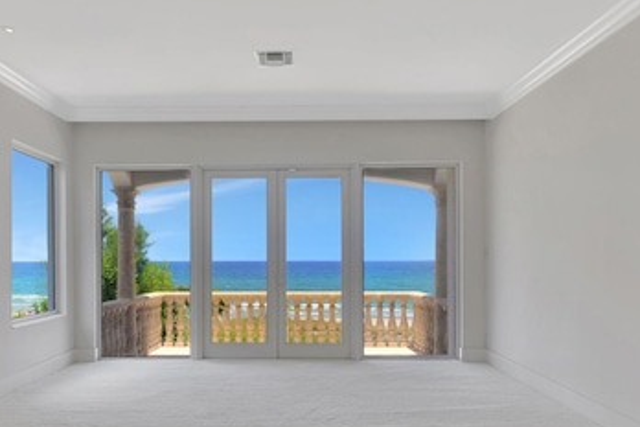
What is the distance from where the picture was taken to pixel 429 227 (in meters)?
6.74

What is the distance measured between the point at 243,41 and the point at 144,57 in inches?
34.4

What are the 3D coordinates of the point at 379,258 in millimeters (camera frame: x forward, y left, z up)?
(6684, -633, -497)

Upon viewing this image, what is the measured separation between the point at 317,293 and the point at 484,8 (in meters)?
3.48

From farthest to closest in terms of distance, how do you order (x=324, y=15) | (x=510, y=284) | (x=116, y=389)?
(x=510, y=284) > (x=116, y=389) > (x=324, y=15)

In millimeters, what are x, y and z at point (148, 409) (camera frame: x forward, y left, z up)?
(4317, 1254, -1427)

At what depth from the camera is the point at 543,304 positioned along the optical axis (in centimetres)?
509

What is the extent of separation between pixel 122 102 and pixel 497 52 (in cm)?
351

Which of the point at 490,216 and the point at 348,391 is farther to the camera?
the point at 490,216

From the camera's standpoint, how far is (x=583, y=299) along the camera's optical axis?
14.4 ft

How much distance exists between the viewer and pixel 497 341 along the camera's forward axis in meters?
6.18

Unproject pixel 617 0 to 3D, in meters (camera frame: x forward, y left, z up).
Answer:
(3.95, -1.76, 1.25)

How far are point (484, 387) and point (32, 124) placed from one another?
460cm

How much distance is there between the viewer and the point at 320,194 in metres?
6.66

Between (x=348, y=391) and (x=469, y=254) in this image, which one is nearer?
(x=348, y=391)

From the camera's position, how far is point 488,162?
6.58m

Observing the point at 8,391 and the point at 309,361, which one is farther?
the point at 309,361

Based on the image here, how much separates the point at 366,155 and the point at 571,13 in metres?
2.76

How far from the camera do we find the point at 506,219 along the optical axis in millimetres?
6000

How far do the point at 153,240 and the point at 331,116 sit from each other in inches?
90.9

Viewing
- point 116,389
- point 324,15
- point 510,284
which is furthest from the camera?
point 510,284

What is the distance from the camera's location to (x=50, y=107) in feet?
19.3

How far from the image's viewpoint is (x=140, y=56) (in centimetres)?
478
